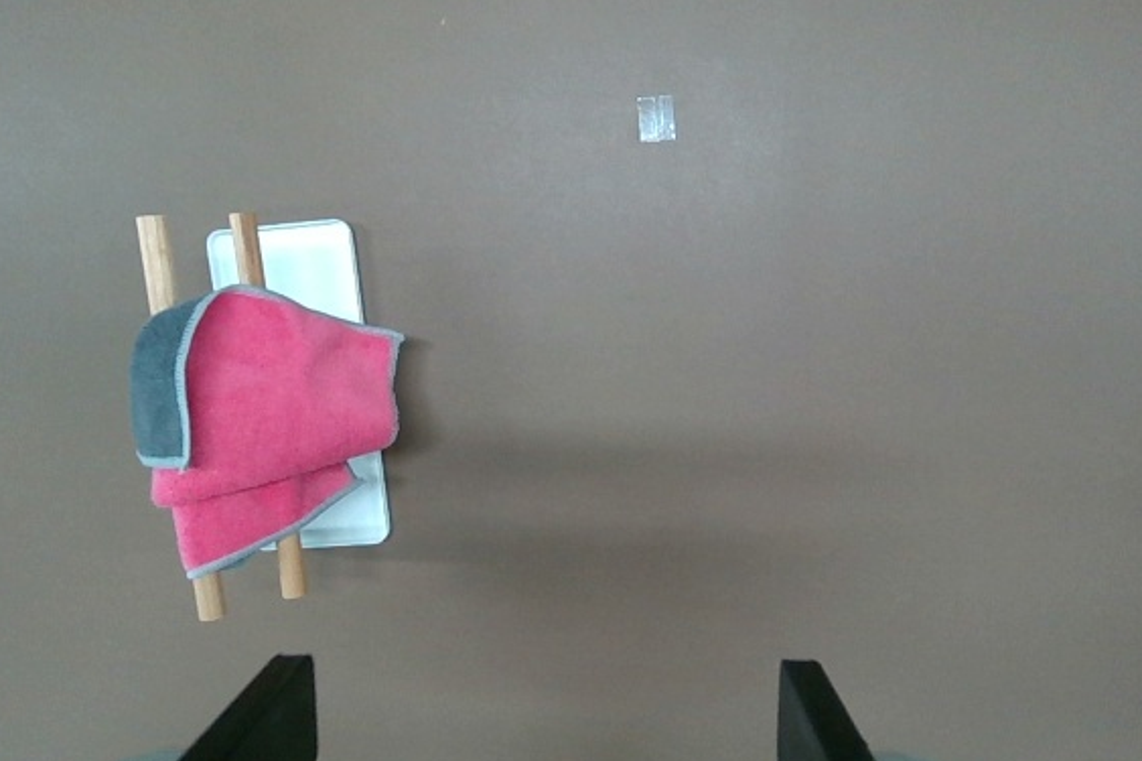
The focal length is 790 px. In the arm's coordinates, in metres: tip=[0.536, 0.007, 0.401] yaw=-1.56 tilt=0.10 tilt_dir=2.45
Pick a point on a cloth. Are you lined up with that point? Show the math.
Cloth: pixel (258, 392)
Spot straight below the gripper: (624, 369)
Gap right in the image ≈ -0.209 m
Gap up in the image ≈ 0.007 m (measured in the arm's xy plane; from this camera angle, the point appears below the landing spot)
Image right, in the arm's axes = (cos(yaw), sin(yaw)) = (cos(-1.56), sin(-1.56)) = (0.011, -1.000)
Image up, in the arm's axes = (-sin(yaw), cos(yaw)) = (1.000, 0.011)
Move = gap right × image right + gap up × image up = -0.209 × (0.011, -1.000) + 0.007 × (1.000, 0.011) = (0.005, 0.209) m
New position = tip + move = (0.536, 0.007) + (0.005, 0.209) = (0.541, 0.216) m
Distance to move = √(0.005² + 0.209²) = 0.209 m
Lined up (within 0.02 m)? 0.209 ≥ 0.02, so no
